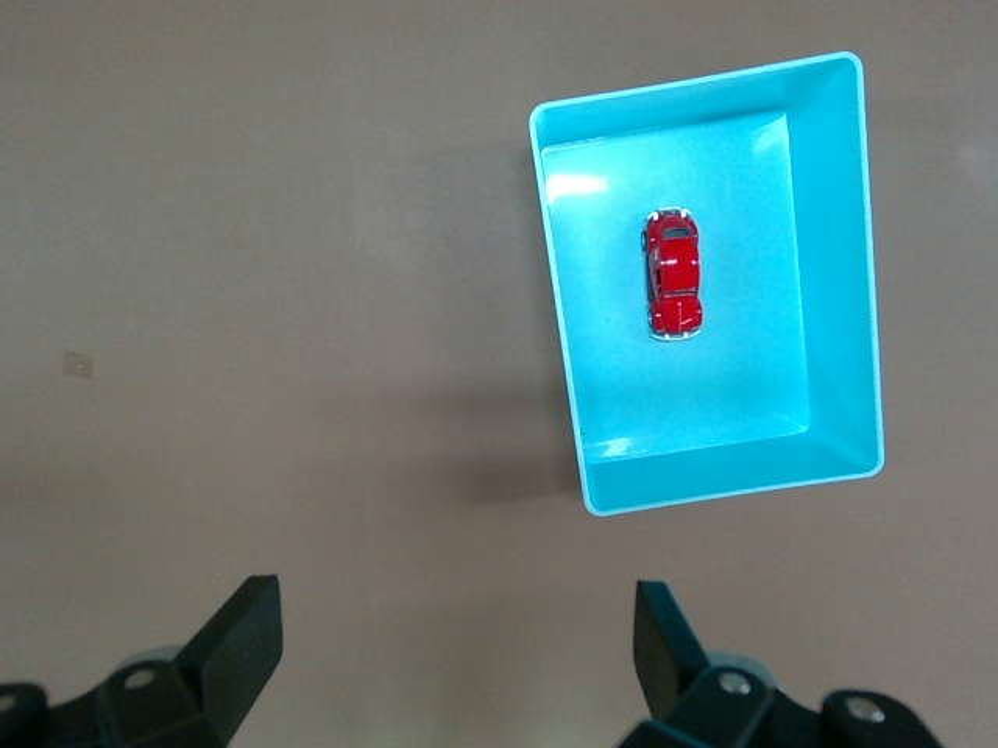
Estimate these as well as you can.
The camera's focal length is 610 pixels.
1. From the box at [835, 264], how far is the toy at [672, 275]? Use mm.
131mm.
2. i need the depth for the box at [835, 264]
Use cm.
49.5cm.
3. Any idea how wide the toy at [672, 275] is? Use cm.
4.3cm.
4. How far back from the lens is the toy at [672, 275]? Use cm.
51.5cm.
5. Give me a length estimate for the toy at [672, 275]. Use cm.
10.8cm.
